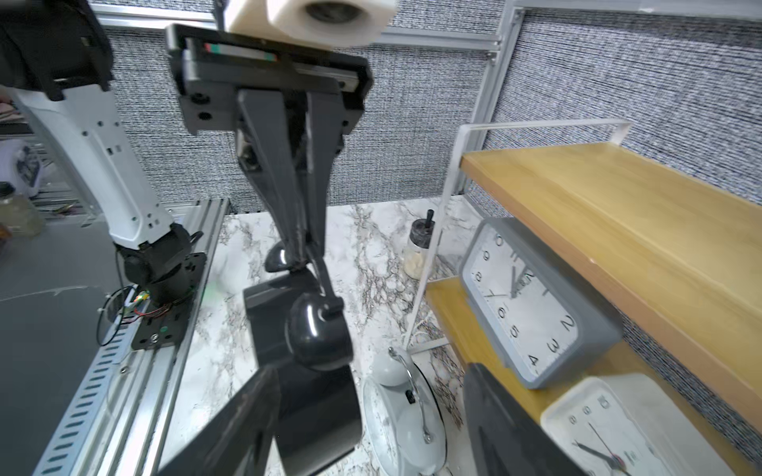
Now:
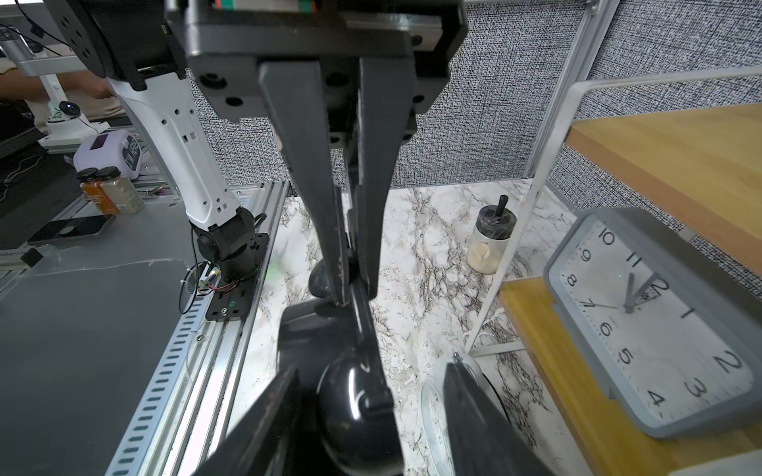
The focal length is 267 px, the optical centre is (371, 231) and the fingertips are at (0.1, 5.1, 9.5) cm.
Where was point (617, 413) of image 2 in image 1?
[511, 377]
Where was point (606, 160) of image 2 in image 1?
[484, 183]
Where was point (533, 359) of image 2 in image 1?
[453, 347]
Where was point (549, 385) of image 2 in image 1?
[464, 363]
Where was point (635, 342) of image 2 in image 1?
[519, 320]
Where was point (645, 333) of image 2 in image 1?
[524, 311]
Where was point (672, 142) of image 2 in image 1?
[524, 170]
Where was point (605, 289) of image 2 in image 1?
[499, 281]
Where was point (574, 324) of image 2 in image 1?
[481, 312]
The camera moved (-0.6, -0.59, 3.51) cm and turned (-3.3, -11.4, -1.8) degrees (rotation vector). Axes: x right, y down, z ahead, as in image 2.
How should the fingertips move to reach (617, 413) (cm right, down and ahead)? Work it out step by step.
In image 1: (511, 377)
Lens distortion: small
With the camera's turn undone = (511, 377) rotated by (3.3, 11.4, 1.8) degrees = (576, 381)
Shift in x = 576 - 617 = -41 px
Pixels from centre = 576 - 371 = 205 px
Depth = (focal length * move right - pixels from centre * move ahead) / shift = (267 * (-0.6) - 205 * 3.51) / (-41) = (-160.2 - 719.55) / (-41) = -879.75 / (-41) = 21.5 cm
Right of the camera ≈ 19.9 cm
Down from the camera ≈ 13.7 cm
Offset = (right, down, depth) - fingertips = (19.9, 13.7, 21.5) - (0.1, 5.1, 9.5) = (19.8, 8.6, 12.0) cm
Between the fingers? no
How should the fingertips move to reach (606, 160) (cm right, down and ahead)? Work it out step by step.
In image 1: (484, 183)
Lens distortion: small
With the camera's turn undone = (484, 183) rotated by (3.3, 11.4, 1.8) degrees = (557, 165)
Shift in x = 557 - 606 = -49 px
Pixels from centre = 557 - 371 = 186 px
Depth = (focal length * move right - pixels from centre * move ahead) / shift = (267 * (-0.6) - 186 * 3.51) / (-49) = (-160.2 - 652.86) / (-49) = -813.06 / (-49) = 16.6 cm
Right of the camera ≈ 14.7 cm
Down from the camera ≈ -4.1 cm
Offset = (right, down, depth) - fingertips = (14.7, -4.1, 16.6) - (0.1, 5.1, 9.5) = (14.6, -9.2, 7.1) cm
Between the fingers? no
